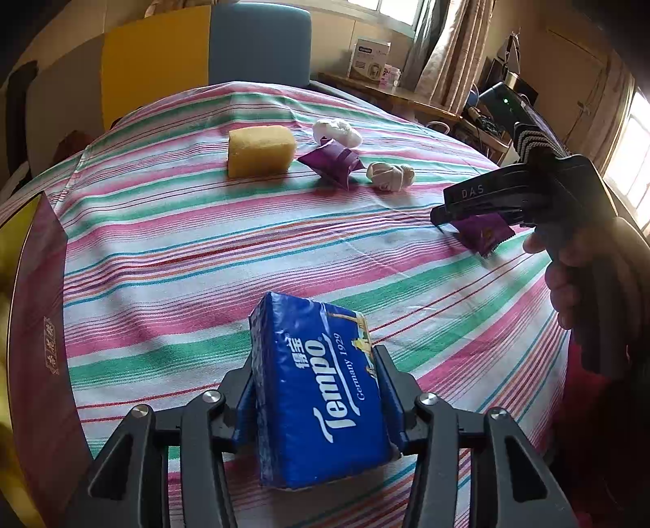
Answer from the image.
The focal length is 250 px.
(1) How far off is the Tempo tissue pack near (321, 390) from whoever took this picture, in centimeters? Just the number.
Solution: 8.1
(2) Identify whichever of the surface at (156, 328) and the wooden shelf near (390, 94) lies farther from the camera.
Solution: wooden shelf near (390, 94)
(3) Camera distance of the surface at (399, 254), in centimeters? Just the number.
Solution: 18.7
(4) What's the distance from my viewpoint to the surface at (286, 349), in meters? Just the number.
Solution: 0.084
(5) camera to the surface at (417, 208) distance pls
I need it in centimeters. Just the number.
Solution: 23.9
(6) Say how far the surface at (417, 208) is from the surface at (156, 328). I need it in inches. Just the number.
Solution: 9.9
